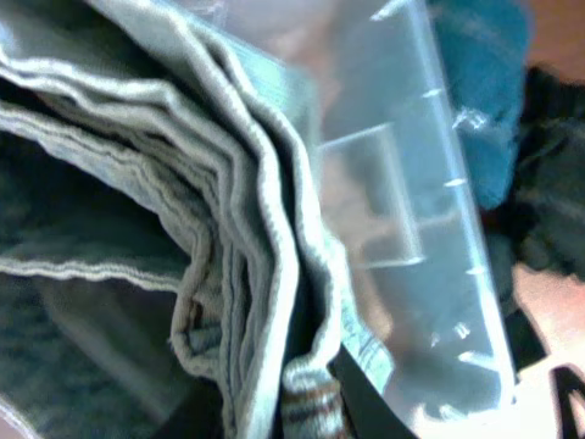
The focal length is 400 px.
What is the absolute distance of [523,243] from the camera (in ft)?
1.20

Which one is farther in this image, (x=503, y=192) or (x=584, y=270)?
(x=584, y=270)

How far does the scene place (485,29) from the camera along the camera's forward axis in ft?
1.02

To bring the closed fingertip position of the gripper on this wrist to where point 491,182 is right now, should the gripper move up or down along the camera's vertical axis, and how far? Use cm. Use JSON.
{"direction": "up", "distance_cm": 6.4}

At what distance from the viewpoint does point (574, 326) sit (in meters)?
0.43

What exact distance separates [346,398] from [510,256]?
1.163ft

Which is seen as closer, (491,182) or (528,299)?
(491,182)

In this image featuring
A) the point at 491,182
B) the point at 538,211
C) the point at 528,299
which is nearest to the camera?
the point at 491,182

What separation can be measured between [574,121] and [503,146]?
129 millimetres

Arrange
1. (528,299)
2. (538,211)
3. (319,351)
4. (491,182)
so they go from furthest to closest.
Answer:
1. (528,299)
2. (538,211)
3. (491,182)
4. (319,351)

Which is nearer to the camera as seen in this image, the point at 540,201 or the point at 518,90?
the point at 518,90

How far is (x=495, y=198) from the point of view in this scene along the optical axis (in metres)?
0.34

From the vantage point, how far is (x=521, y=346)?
352mm

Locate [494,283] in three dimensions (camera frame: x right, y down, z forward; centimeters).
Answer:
(17.6, 5.6, 34.6)

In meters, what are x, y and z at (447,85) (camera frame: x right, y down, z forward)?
(0.120, -0.103, 0.306)

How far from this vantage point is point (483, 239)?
360 millimetres

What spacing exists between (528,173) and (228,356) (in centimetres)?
40.3

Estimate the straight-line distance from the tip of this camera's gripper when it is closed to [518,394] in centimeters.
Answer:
40.2

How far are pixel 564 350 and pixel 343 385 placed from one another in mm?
468

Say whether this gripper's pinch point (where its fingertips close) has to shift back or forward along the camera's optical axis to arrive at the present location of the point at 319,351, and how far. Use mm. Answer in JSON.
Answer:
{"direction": "back", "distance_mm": 23}

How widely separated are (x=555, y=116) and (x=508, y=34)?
0.414 ft

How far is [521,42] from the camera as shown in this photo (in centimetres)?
33.5

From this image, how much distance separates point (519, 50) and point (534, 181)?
0.13 meters

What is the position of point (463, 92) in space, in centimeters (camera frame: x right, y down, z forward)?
(13.4, -9.9, 30.9)

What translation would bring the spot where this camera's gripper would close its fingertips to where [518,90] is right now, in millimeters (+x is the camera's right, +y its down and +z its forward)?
(194, -143, 240)

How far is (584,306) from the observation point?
440 mm

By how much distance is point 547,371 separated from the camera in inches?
16.16
